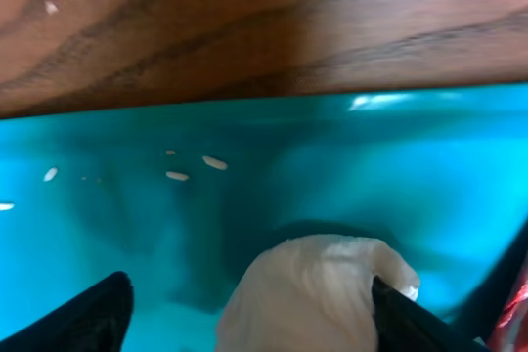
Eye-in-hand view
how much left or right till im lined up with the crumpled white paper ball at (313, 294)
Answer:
0.019 m to the right.
